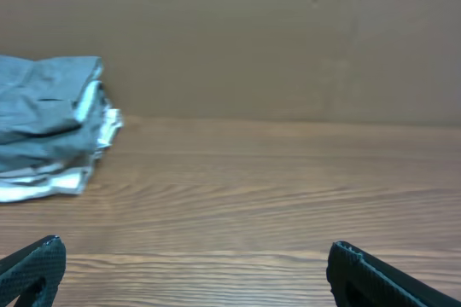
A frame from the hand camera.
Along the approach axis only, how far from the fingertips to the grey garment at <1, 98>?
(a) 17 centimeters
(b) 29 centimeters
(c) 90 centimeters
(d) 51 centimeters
(b) 29 centimeters

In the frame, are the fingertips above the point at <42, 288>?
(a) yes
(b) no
(a) yes

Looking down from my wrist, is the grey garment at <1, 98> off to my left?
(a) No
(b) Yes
(b) Yes

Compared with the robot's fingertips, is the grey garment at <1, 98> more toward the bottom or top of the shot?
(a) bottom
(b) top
(b) top

